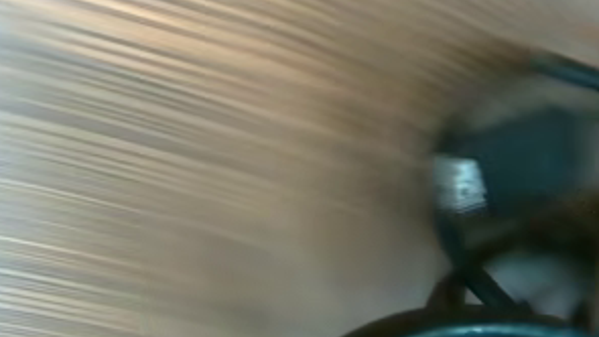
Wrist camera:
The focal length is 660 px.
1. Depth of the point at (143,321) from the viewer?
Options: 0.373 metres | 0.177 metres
0.177 metres
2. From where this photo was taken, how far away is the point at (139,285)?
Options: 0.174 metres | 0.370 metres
0.174 metres
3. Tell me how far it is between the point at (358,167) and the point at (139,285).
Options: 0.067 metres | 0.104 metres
0.067 metres
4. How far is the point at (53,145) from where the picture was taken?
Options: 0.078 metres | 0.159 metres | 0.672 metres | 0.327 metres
0.159 metres
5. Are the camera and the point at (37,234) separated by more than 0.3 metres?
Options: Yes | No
No
